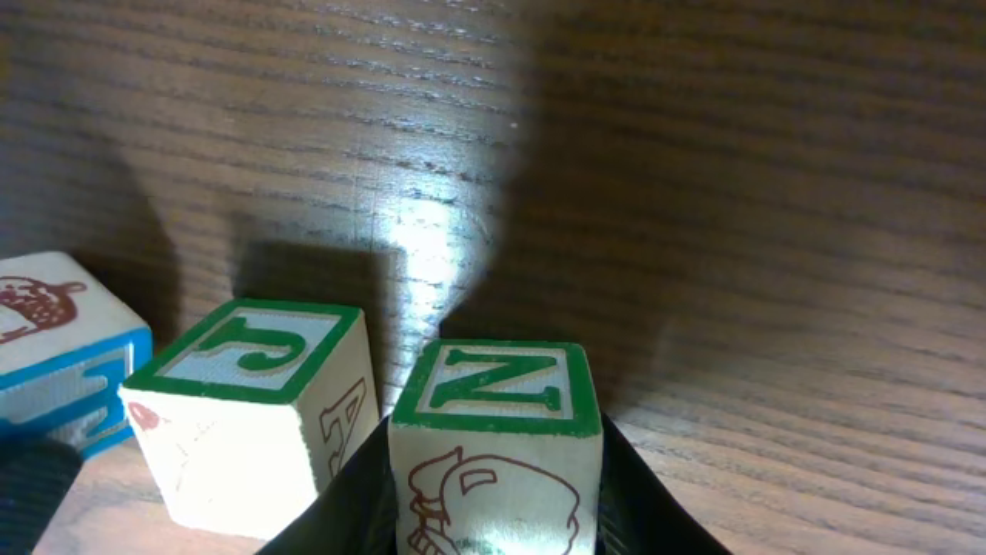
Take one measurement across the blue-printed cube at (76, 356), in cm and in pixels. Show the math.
True size: about 3.6 cm
Edges: (76, 262), (76, 447)
Apparent size = 447 - 262 = 185 px
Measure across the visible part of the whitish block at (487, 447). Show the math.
True size: about 3.0 cm
Edges: (390, 447), (601, 447)
Apparent size = 601 - 390 = 211 px
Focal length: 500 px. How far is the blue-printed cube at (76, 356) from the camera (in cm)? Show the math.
Distance from the camera = focal length * true size / apparent size = 500 * 3.6 / 185 = 9.7 cm
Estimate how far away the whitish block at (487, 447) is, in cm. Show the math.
Distance from the camera = focal length * true size / apparent size = 500 * 3.0 / 211 = 7.1 cm
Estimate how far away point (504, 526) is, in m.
0.074
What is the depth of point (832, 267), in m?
0.079
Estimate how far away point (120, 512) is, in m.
0.138
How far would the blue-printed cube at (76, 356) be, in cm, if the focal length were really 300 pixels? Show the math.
Distance from the camera = focal length * true size / apparent size = 300 * 3.6 / 185 = 5.8 cm
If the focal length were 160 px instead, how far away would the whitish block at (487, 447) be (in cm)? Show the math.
Distance from the camera = focal length * true size / apparent size = 160 * 3.0 / 211 = 2.3 cm
